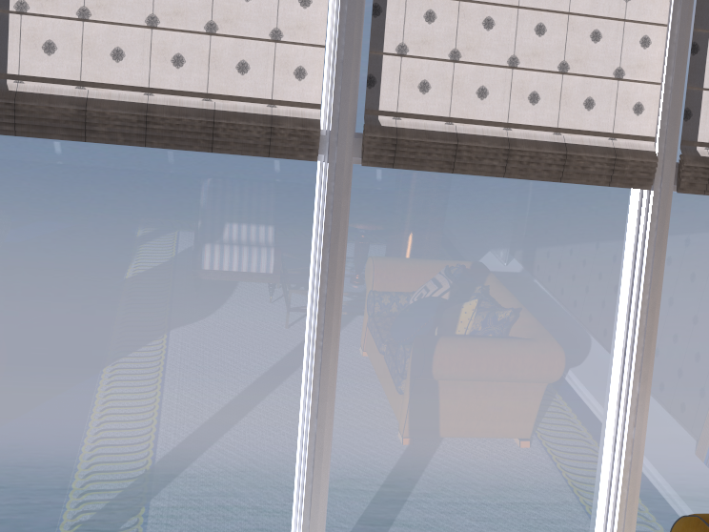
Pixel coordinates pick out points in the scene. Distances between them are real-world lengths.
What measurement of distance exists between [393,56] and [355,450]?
74.0ft

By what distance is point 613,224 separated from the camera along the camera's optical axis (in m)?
27.4

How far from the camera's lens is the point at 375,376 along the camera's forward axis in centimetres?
2568

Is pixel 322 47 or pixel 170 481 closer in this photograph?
pixel 322 47

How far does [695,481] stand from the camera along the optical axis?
1027 inches

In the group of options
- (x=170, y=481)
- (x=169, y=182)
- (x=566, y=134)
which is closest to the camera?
(x=566, y=134)

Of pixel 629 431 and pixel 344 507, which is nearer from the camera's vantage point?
pixel 629 431

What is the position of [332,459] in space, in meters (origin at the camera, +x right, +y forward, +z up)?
(-0.67, 25.09, -5.77)

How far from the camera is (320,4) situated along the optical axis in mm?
3559

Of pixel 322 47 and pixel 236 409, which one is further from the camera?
pixel 236 409

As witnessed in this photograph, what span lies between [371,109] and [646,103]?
1.28 meters

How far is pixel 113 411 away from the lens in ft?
77.2

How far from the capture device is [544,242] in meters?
27.3

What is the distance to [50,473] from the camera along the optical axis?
2294 cm

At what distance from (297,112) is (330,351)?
1026mm

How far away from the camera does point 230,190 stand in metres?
26.2

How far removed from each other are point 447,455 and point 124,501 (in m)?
9.62

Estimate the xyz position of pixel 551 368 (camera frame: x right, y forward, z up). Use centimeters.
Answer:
(615, 2642, -321)

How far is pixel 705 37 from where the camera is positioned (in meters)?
3.90

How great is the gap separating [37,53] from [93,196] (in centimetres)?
2251

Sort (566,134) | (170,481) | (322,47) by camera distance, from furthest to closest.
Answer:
(170,481), (566,134), (322,47)

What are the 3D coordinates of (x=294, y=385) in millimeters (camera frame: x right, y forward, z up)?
(-1781, 25184, -3581)

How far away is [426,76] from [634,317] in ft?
4.85
